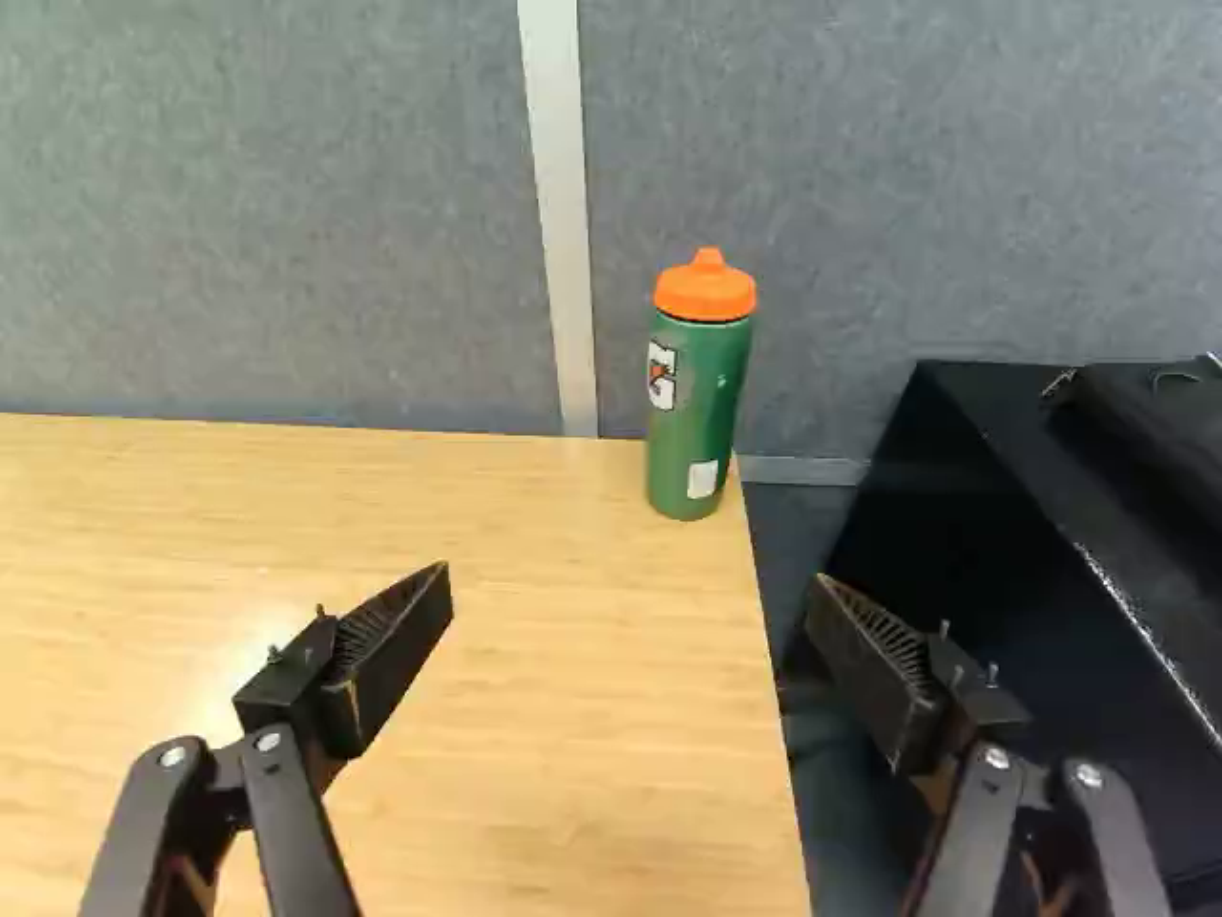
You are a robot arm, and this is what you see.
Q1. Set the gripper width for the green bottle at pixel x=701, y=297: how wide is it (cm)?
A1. 6.9 cm

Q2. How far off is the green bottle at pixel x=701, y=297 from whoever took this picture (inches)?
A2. 11.5 in

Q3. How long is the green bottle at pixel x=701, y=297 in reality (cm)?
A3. 22.1 cm

